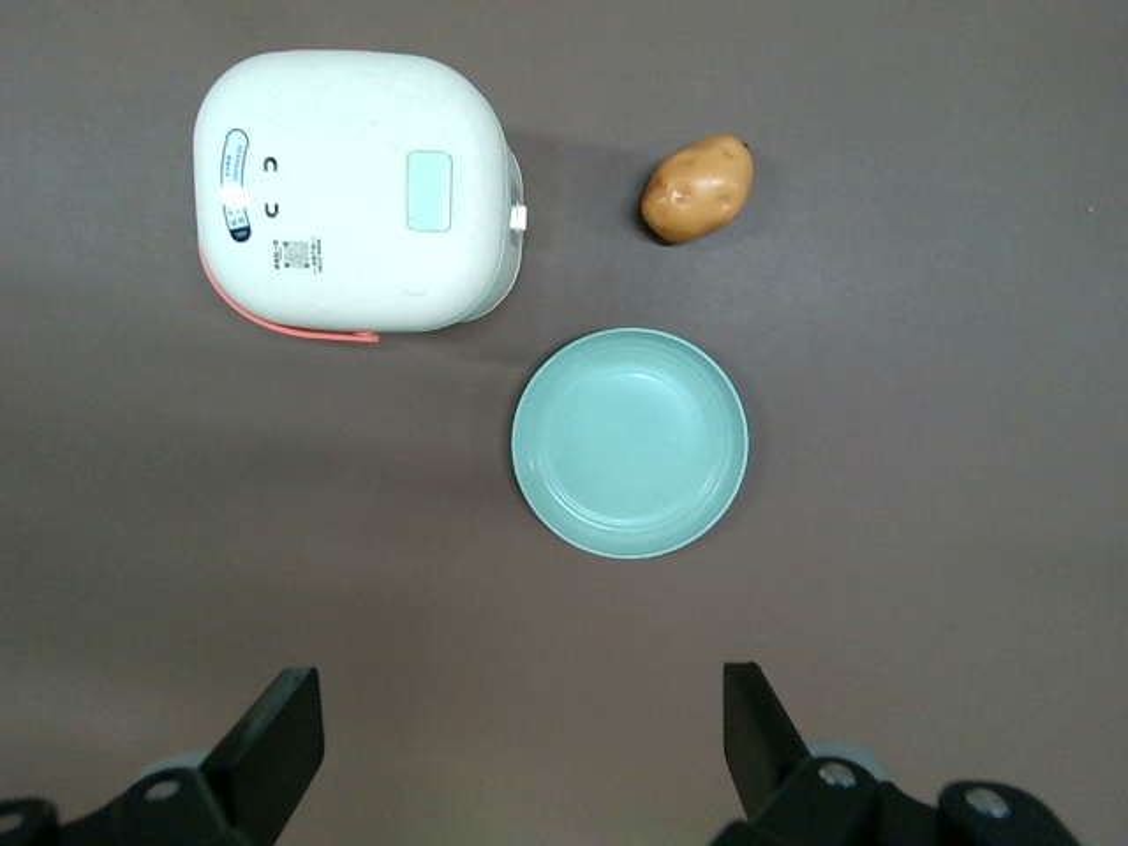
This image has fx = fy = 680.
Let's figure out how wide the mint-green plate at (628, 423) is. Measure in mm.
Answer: 199
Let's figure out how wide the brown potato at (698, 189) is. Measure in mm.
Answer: 90
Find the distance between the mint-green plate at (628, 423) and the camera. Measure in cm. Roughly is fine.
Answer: 58
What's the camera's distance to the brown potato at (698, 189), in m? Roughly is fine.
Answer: 0.51
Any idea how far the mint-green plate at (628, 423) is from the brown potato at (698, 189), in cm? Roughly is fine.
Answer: 20
